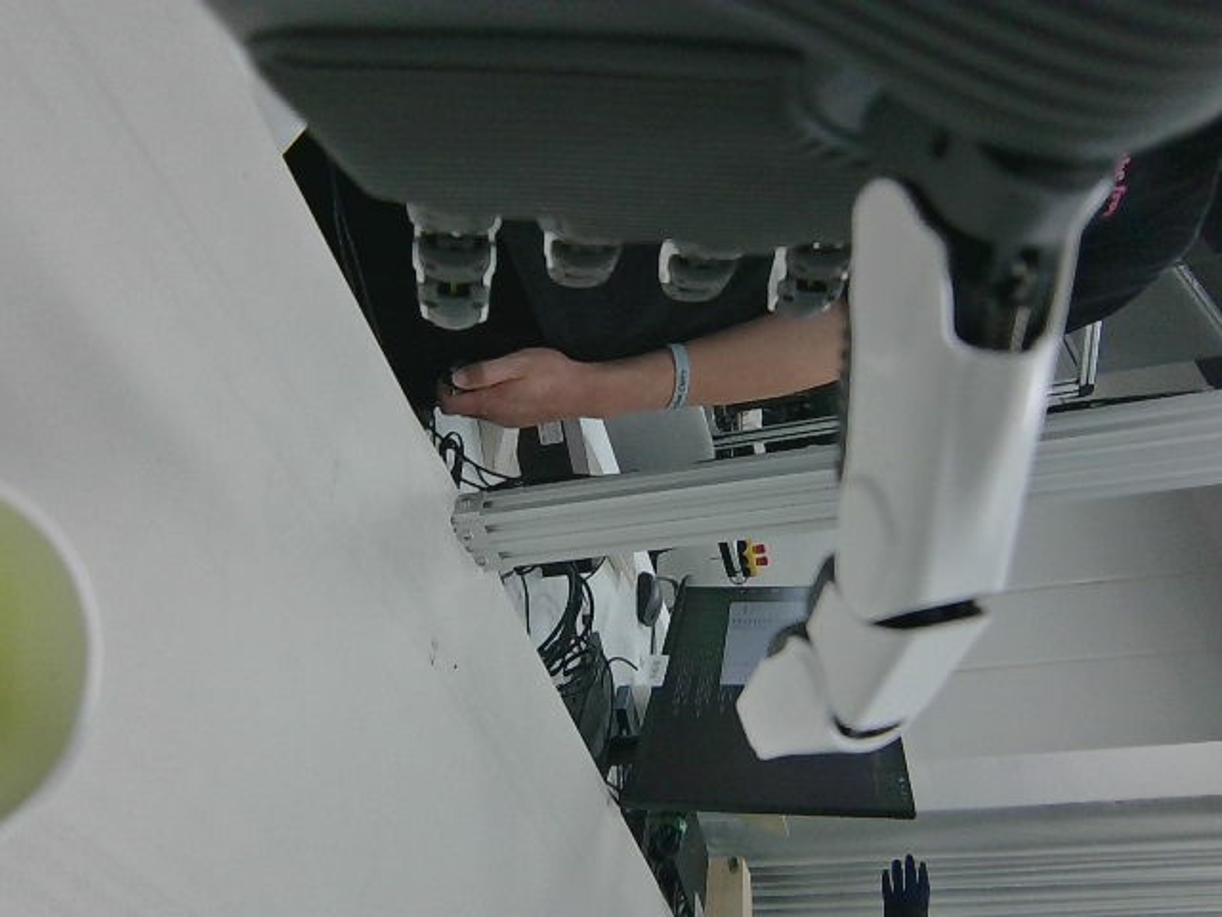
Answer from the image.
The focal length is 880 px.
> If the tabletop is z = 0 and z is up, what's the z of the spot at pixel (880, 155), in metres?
0.312
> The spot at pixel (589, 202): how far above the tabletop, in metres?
0.284
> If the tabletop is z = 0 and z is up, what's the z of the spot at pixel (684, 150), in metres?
0.294
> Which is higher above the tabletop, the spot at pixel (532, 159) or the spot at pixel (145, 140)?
spot at pixel (532, 159)
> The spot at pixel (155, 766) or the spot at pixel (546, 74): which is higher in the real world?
spot at pixel (546, 74)
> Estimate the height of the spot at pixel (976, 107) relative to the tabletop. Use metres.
0.317
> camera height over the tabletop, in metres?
0.304
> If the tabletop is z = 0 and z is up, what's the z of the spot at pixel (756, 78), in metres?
0.302
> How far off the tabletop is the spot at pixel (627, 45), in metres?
0.292
